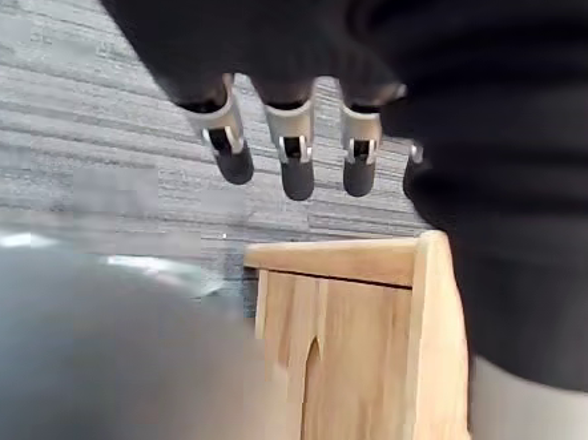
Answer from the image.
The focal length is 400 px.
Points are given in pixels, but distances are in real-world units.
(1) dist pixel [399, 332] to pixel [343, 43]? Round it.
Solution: 20 cm
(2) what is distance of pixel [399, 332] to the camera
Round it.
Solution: 23 cm
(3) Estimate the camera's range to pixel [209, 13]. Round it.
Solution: 8 cm
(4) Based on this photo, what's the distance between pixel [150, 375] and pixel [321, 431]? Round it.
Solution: 27 cm
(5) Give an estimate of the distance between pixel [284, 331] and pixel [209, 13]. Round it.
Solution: 37 cm
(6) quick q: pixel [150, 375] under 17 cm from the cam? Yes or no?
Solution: yes
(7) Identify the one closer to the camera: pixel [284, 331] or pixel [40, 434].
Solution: pixel [40, 434]
